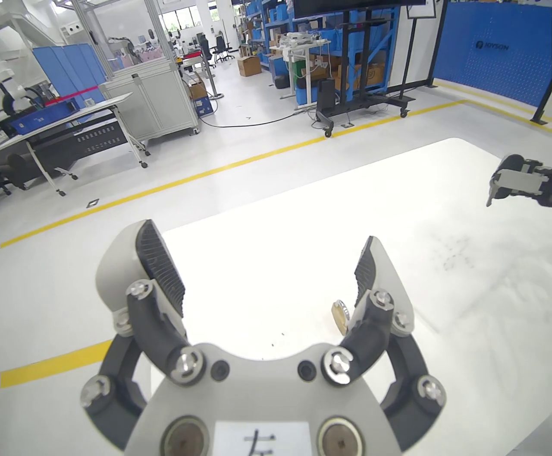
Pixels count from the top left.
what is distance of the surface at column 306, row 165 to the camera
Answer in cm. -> 189 cm
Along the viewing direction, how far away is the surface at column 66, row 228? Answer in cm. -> 183 cm
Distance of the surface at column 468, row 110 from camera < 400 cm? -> yes
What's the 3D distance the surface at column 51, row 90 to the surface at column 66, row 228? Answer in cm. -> 467 cm
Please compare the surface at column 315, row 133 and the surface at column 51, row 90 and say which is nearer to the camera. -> the surface at column 315, row 133
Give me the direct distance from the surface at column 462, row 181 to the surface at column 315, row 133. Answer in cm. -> 203 cm
